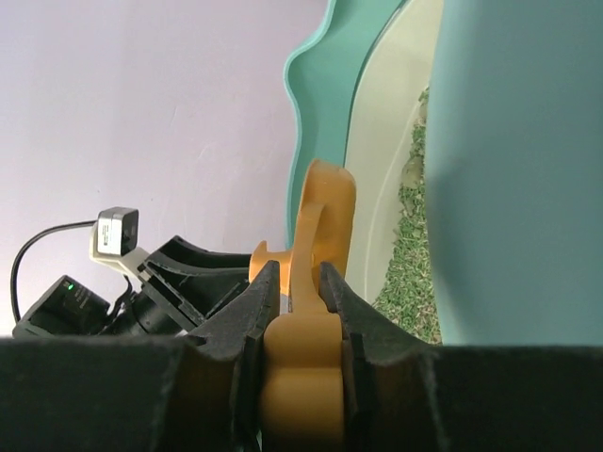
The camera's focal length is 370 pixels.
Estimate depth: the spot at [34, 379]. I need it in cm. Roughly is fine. Depth: 3 cm.
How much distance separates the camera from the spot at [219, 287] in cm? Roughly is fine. Roughly 35 cm from the viewpoint.
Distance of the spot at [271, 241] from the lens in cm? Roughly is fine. It's roughly 78 cm from the lens.
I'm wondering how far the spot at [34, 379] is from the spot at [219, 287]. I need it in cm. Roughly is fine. It comes to 33 cm.
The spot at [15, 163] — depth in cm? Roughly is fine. Estimated at 66 cm.
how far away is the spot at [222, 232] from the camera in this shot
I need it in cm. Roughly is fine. It's about 75 cm away.
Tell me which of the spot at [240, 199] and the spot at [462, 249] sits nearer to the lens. Should be the spot at [462, 249].
